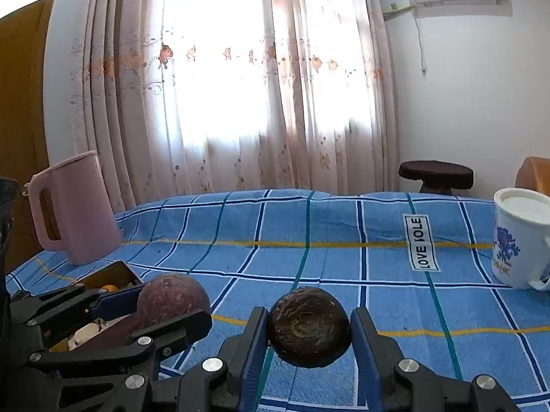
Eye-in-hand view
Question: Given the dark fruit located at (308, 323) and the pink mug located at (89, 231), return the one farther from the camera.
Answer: pink mug

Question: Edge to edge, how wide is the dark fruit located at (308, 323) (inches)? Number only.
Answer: 1.4

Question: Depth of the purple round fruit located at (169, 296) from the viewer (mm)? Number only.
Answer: 136

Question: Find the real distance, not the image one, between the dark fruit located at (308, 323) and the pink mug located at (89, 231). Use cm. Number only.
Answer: 51.5

